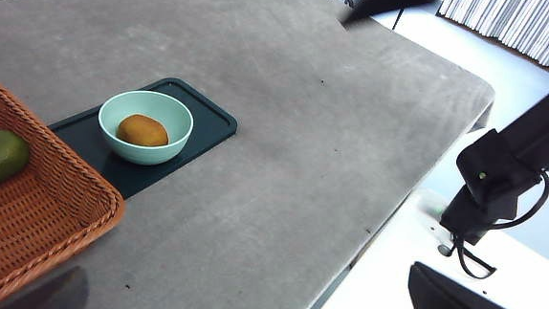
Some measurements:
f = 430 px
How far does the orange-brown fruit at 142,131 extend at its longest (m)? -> It's about 0.068 m long.
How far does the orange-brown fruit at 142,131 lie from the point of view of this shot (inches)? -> 22.4 in from the camera.
